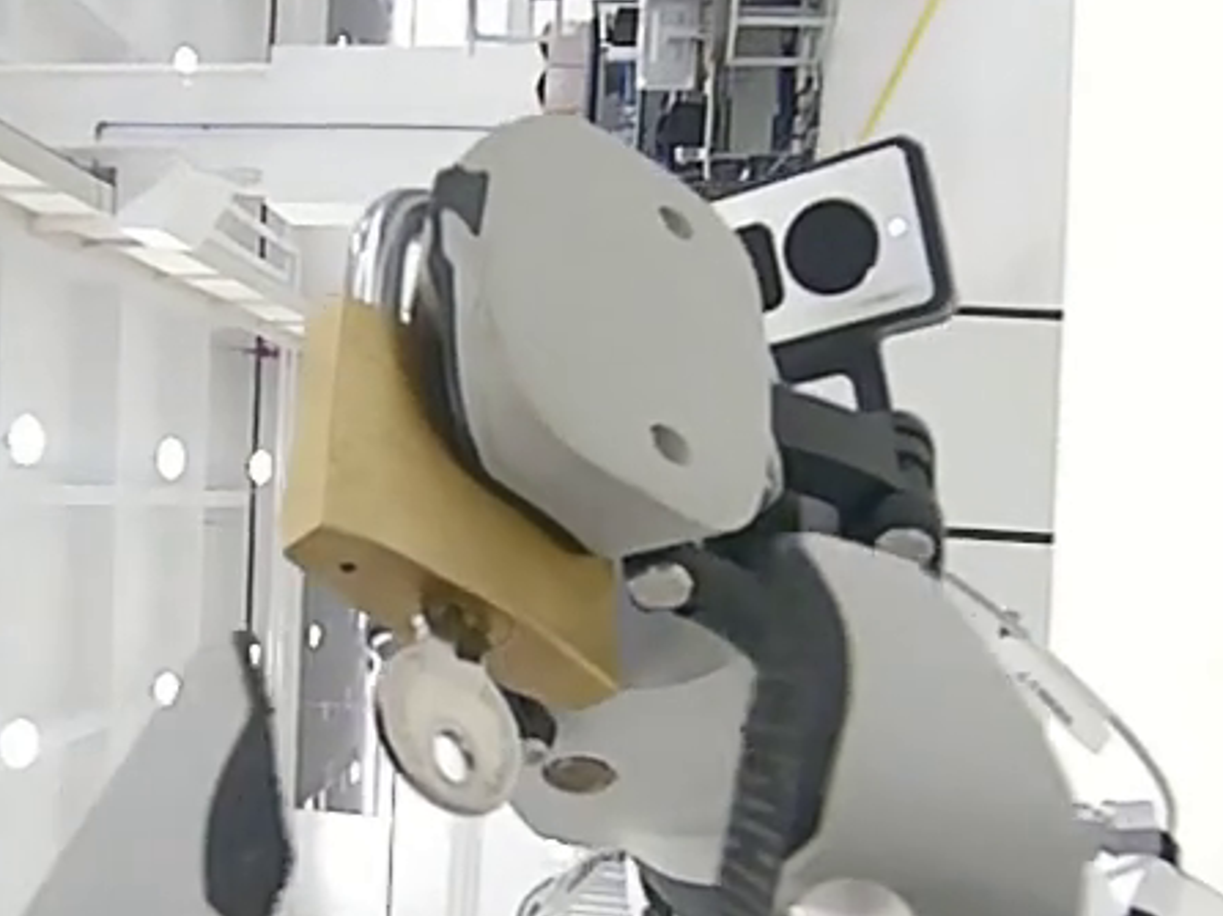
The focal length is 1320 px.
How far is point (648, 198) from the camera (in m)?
0.19
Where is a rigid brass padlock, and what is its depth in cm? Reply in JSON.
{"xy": [418, 489], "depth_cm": 16.4}
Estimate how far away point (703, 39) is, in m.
6.17
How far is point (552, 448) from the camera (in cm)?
16.4
